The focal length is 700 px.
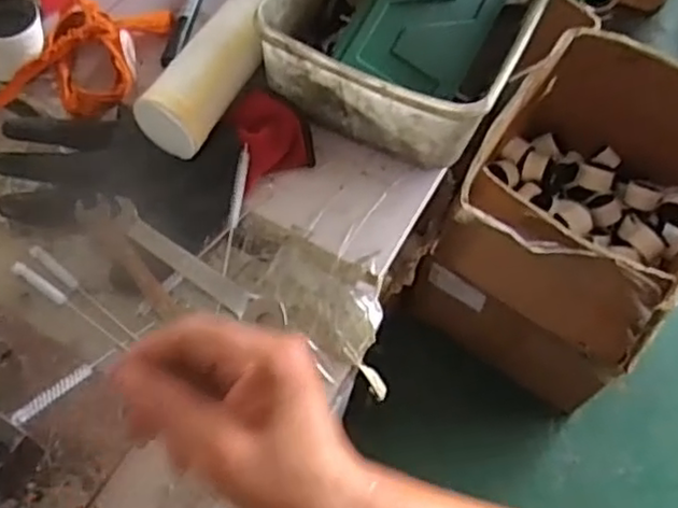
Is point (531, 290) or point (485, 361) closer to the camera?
point (531, 290)

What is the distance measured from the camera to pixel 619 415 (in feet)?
3.954

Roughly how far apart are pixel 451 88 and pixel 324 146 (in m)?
0.102

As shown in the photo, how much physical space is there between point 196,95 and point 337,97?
96 millimetres

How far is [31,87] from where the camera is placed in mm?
519

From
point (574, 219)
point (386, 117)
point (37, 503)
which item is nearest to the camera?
point (37, 503)

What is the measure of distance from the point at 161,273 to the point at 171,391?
0.483 feet

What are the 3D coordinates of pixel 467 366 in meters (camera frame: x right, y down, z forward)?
(0.214, 0.187, 1.212)

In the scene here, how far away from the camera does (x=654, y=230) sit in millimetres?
1173

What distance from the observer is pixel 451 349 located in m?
1.214

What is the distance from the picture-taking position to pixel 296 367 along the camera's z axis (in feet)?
1.090

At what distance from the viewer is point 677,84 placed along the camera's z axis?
1.144 metres

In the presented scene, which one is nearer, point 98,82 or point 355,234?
point 355,234

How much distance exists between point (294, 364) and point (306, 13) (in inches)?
12.56

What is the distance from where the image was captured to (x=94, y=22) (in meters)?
0.525

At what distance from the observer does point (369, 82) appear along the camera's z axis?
0.443 meters

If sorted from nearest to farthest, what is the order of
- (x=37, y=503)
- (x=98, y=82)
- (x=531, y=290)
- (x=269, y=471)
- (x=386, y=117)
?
(x=269, y=471), (x=37, y=503), (x=386, y=117), (x=98, y=82), (x=531, y=290)

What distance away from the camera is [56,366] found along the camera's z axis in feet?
1.385

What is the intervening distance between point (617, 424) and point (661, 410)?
0.326 ft

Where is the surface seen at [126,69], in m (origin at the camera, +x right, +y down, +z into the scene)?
(-0.156, -0.135, 0.500)

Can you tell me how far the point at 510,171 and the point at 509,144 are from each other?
0.053 metres

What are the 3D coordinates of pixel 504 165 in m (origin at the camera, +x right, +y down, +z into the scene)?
(0.296, -0.161, 1.278)
